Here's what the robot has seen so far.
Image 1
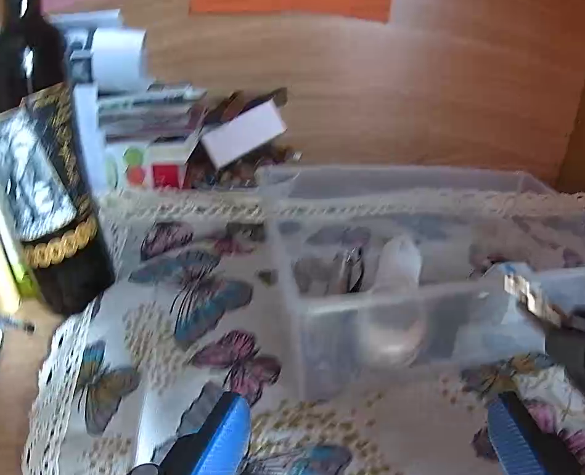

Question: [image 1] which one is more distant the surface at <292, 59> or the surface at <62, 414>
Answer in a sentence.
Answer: Between the surface at <292, 59> and the surface at <62, 414>, the object deeper in the scene is the surface at <292, 59>.

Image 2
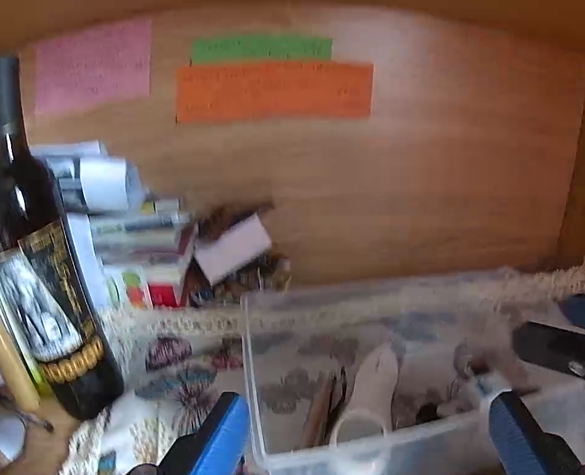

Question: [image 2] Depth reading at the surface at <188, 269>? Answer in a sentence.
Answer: Along the camera's viewing axis, the surface at <188, 269> is 35.0 centimetres out.

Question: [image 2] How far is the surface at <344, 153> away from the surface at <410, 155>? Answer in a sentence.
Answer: In the real scene, the surface at <344, 153> and the surface at <410, 155> are separated by 7.8 centimetres, point to point.

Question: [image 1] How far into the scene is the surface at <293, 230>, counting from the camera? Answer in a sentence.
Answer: The distance between the camera and the surface at <293, 230> comes out to 34.2 centimetres.

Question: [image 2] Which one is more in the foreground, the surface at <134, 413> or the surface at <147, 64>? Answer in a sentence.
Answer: Of the surface at <134, 413> and the surface at <147, 64>, the lower depth value goes to the surface at <134, 413>.

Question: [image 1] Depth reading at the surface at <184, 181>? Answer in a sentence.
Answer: The surface at <184, 181> lies at roughly 31.7 centimetres from the camera.

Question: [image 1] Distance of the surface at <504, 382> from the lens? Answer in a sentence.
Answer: The camera sees the surface at <504, 382> at a depth of 19.3 centimetres.

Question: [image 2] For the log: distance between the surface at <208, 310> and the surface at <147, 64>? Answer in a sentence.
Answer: Taking depth into account, the surface at <208, 310> and the surface at <147, 64> are 26.2 centimetres apart.

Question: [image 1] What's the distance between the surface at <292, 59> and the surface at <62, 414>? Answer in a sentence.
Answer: The surface at <292, 59> and the surface at <62, 414> are 37.1 centimetres apart.

